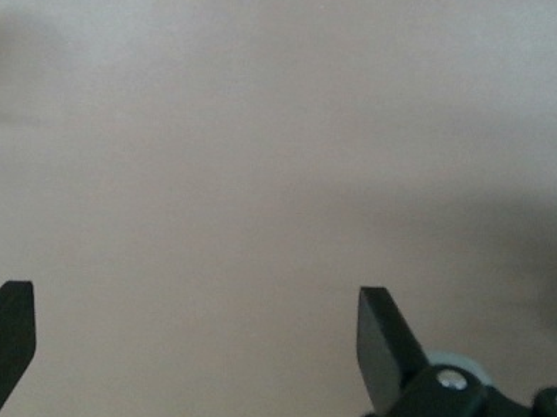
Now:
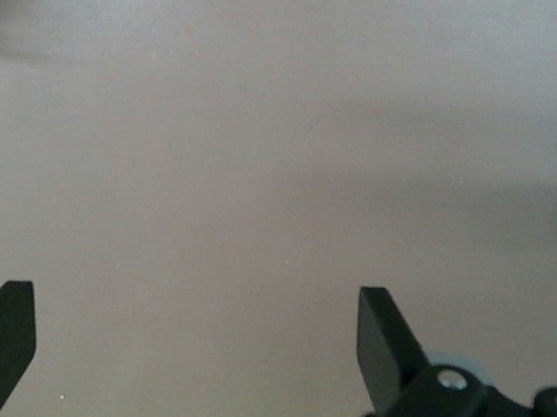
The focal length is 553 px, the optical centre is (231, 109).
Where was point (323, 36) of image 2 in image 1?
[292, 100]
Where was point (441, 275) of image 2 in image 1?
hidden
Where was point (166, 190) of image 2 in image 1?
[132, 254]
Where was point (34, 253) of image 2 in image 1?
out of view
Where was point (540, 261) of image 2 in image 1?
[528, 343]
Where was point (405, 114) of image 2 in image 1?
[379, 182]
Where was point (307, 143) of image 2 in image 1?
[276, 210]
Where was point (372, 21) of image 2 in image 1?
[343, 86]
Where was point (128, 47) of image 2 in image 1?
[94, 108]
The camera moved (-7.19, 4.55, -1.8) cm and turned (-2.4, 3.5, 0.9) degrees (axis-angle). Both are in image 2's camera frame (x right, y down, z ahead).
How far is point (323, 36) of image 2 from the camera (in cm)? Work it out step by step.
In image 1: (292, 100)
Lens distortion: small
Without the rotation = (292, 100) rotated by (2.4, -3.5, -0.9) degrees = (258, 76)
Disparity in x = 258 − 323 = -65 px
Pixels from centre = 258 − 231 = 27 px
Depth = (focal length × move right − pixels from centre × move ahead) / disparity = (553 × (-7.19) − 27 × (-1.8)) / (-65) = (-3976.07 − (-48.6)) / (-65) = -3927.47 / (-65) = 60.4 cm
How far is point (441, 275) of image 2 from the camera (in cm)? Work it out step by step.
In image 1: hidden, so can't triangulate
Depth ≈ 64.0 cm
